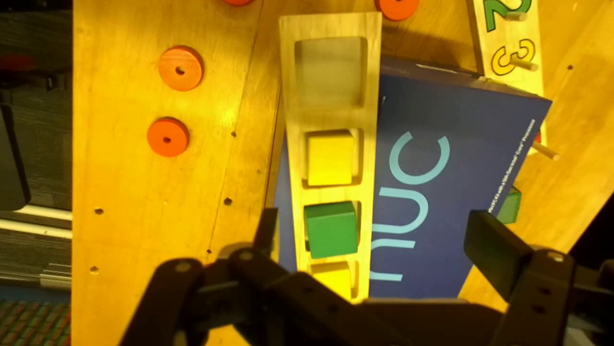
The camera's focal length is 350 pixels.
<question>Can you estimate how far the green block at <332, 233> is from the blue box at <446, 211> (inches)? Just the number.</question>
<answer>4</answer>
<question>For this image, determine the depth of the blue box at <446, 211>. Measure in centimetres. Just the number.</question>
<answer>26</answer>
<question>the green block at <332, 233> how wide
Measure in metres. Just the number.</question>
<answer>0.03</answer>
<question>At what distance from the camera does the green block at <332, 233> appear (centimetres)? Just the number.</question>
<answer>23</answer>
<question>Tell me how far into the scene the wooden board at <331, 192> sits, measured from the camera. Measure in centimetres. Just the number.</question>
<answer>23</answer>
